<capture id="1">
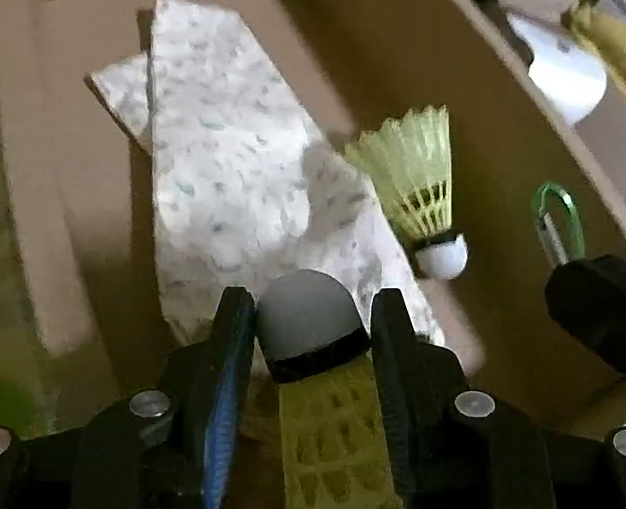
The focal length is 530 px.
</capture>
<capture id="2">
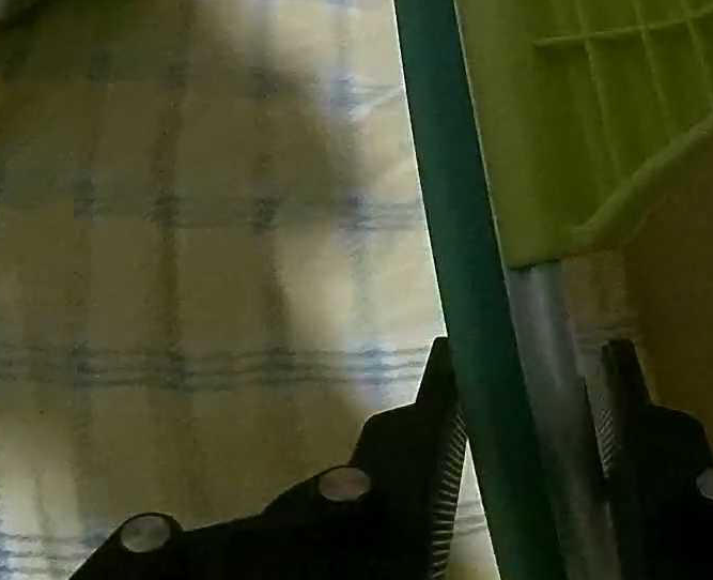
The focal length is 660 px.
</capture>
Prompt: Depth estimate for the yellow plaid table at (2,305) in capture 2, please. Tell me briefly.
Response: Roughly 160 millimeters.

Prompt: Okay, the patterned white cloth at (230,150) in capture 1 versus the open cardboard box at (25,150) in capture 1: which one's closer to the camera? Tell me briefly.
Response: Closer: the open cardboard box

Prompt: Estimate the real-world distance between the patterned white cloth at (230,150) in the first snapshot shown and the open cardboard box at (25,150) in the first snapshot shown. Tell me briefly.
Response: Straight line: 122 millimeters.

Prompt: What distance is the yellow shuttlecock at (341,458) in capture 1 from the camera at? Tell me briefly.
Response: Maybe 111 millimeters.

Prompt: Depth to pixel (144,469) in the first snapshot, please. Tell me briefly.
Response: That's 72 millimeters.

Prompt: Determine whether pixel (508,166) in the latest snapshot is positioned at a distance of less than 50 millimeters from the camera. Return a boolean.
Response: false

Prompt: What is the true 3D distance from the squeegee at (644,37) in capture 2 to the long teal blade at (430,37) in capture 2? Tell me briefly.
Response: Best guess: 37 millimeters.

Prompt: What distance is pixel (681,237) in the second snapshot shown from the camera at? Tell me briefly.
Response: Around 201 millimeters.

